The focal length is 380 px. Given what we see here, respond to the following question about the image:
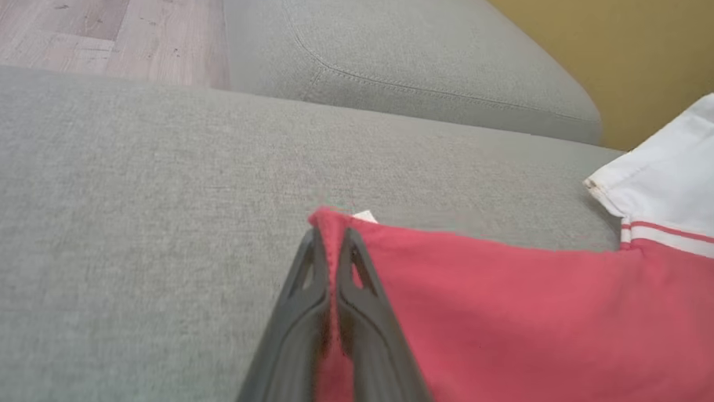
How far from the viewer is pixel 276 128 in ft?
0.809

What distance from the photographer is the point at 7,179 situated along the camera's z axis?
0.150 m

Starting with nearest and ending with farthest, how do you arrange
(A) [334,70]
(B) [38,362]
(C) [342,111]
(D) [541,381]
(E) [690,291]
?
(B) [38,362] < (D) [541,381] < (E) [690,291] < (C) [342,111] < (A) [334,70]

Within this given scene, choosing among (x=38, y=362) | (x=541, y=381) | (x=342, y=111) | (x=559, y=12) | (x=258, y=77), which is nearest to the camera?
(x=38, y=362)

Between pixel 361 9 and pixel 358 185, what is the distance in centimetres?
39.3

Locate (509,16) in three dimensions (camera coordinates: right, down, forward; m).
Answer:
(0.355, -0.430, 0.920)

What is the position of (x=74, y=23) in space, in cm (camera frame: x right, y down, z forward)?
(-70.6, -44.7, 89.8)

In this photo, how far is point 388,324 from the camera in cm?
7.4

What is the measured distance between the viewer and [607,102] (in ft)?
2.303

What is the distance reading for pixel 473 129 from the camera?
1.218 ft

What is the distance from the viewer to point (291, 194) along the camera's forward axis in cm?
19.8

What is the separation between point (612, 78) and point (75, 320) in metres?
0.834

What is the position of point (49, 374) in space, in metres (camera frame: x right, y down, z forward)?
(-0.094, 0.053, 0.107)

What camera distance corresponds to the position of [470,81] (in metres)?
0.517

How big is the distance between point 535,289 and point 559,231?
9.9cm

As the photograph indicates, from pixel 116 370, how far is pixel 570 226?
0.880ft

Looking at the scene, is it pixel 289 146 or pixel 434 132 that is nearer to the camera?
pixel 289 146

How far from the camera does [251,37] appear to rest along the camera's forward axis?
0.570 meters

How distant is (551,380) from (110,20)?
3.981ft

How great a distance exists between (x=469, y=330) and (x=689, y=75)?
0.697 meters

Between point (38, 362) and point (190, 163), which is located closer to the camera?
point (38, 362)

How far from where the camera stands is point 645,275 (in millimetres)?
222

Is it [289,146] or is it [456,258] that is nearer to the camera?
[456,258]
